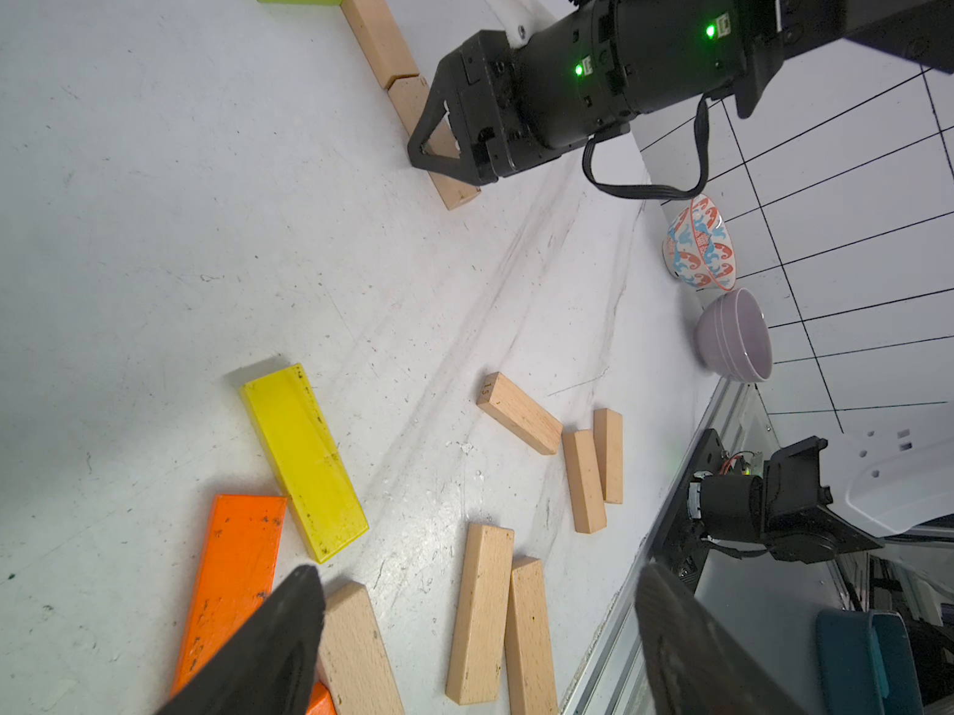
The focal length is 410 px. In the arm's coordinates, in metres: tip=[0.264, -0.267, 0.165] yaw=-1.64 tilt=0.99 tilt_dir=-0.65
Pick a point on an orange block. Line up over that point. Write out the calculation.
Orange block: pixel (235, 575)
Going straight down, the gripper lands at: (281, 534)
Gap right in the picture: about -0.021 m
Gap up in the picture: about -0.013 m
Picture right, in the arm's axes = (cos(yaw), sin(yaw)) = (cos(-1.64), sin(-1.64)) = (-0.069, -0.998)
Picture up, in the arm's axes = (-sin(yaw), cos(yaw)) = (0.998, -0.069)
Move = gap right * picture right + gap up * picture up = -0.021 * (-0.069, -0.998) + (-0.013) * (0.998, -0.069) = (-0.012, 0.022) m
Goal = tip + move = (0.264, -0.267) + (-0.012, 0.022) = (0.252, -0.245) m
Length of the move = sqrt((-0.012)^2 + 0.022^2) = 0.025 m
Already lined up (within 0.02 m)? 0.025 >= 0.02, so no
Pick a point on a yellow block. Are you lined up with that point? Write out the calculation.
Yellow block: pixel (280, 399)
Going straight down, the gripper lands at: (281, 534)
Gap right in the picture: about -0.012 m
Gap up in the picture: about 0.058 m
Picture right, in the arm's axes = (cos(yaw), sin(yaw)) = (cos(-1.64), sin(-1.64)) = (-0.069, -0.998)
Picture up, in the arm's axes = (-sin(yaw), cos(yaw)) = (0.998, -0.069)
Move = gap right * picture right + gap up * picture up = -0.012 * (-0.069, -0.998) + 0.058 * (0.998, -0.069) = (0.059, 0.008) m
Goal = tip + move = (0.264, -0.267) + (0.059, 0.008) = (0.323, -0.259) m
Length of the move = sqrt(0.059^2 + 0.008^2) = 0.060 m
Lined up (within 0.02 m)? 0.060 >= 0.02, so no
